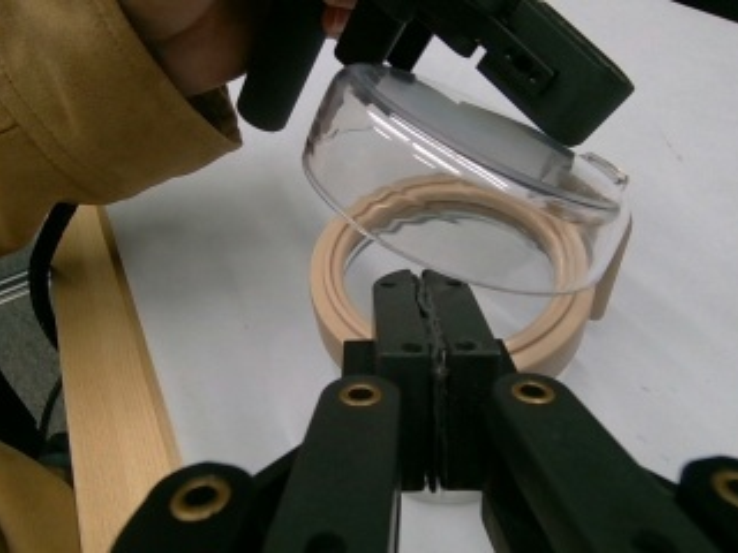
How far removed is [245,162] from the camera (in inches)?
13.15

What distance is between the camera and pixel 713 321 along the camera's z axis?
22.3cm

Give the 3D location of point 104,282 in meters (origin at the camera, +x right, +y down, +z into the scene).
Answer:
(-0.149, 0.003, 0.285)

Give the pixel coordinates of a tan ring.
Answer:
(340,302)

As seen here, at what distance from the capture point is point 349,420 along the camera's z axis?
2.54 inches

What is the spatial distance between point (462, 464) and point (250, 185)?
0.273 m

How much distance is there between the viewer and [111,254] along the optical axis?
11.70 inches

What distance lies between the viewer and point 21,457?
0.237m

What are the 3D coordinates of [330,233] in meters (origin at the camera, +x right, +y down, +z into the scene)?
(-0.011, -0.013, 0.151)

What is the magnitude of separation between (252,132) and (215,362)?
18.9 cm

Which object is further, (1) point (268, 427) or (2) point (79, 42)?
(1) point (268, 427)

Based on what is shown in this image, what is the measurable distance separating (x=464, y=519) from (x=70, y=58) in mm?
208

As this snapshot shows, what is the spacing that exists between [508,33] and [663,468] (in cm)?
16.3

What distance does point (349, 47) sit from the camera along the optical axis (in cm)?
17.7

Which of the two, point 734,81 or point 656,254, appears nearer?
point 656,254

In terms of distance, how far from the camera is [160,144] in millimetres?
195

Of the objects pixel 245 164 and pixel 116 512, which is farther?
pixel 245 164

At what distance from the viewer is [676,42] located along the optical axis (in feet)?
1.289
